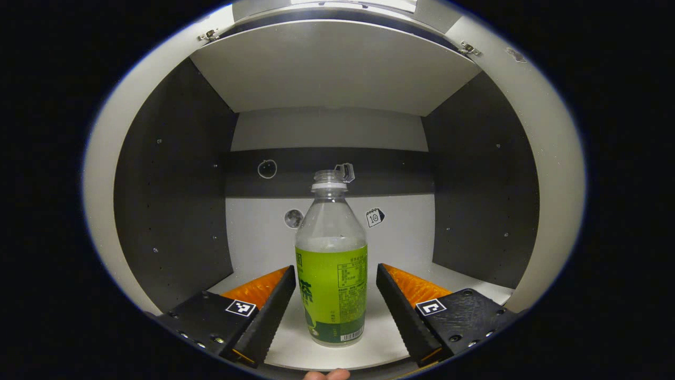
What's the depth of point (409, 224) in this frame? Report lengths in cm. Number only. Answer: 34.1
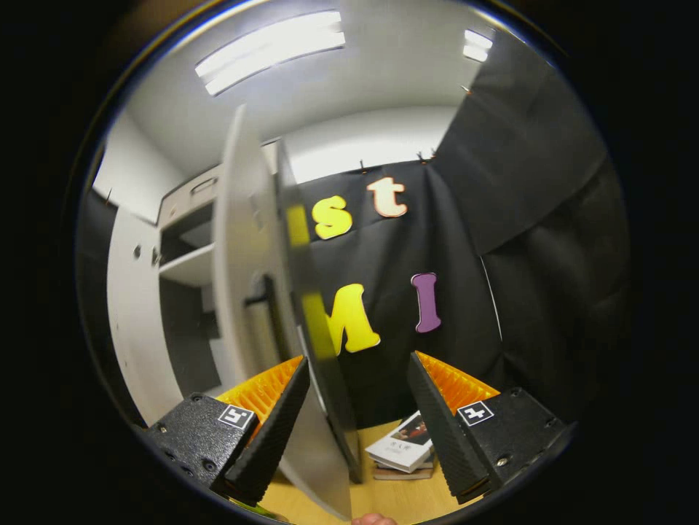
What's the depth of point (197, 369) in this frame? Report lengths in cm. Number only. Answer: 55.3
